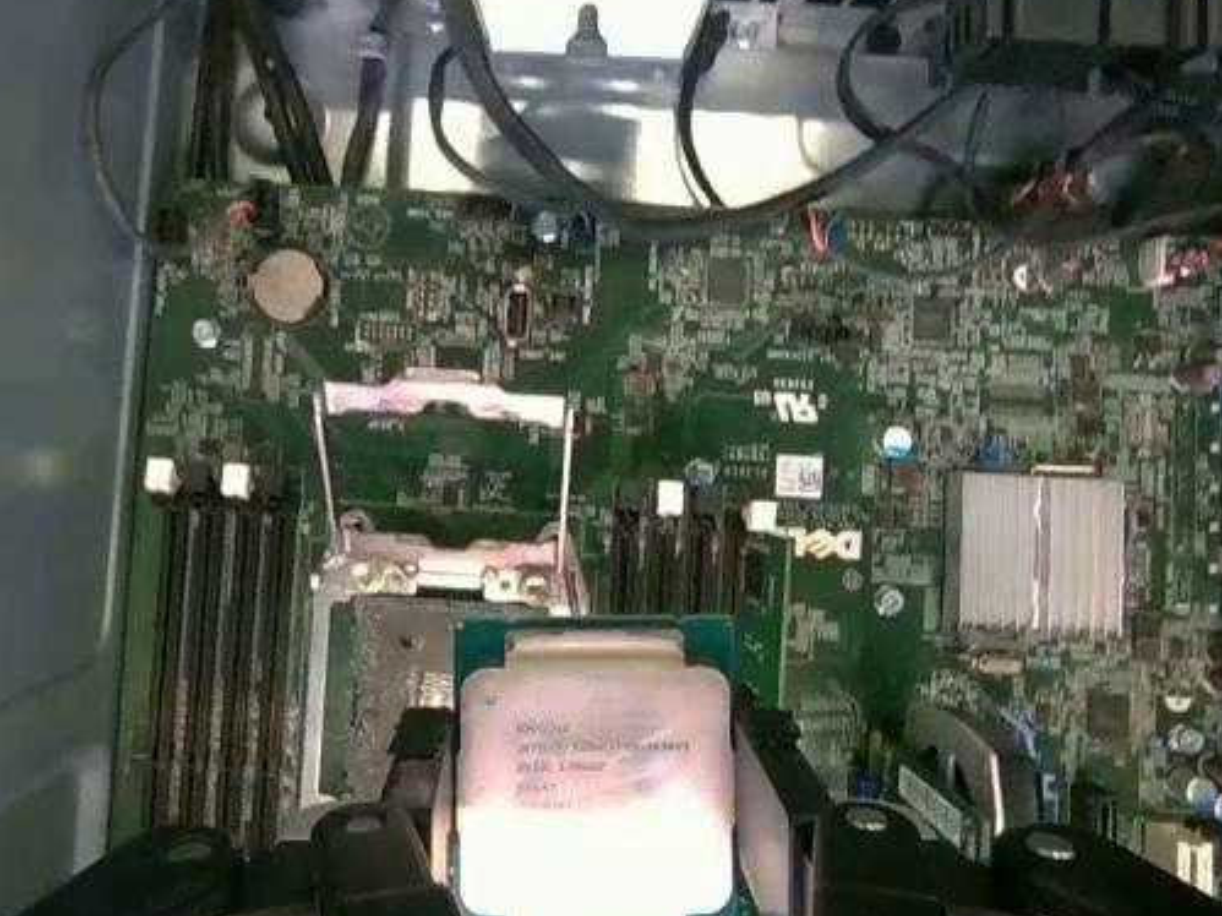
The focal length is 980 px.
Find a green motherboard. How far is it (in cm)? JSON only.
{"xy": [802, 432], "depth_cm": 27.0}
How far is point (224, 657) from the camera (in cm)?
26.8
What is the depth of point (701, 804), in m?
0.15
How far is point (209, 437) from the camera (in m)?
0.27
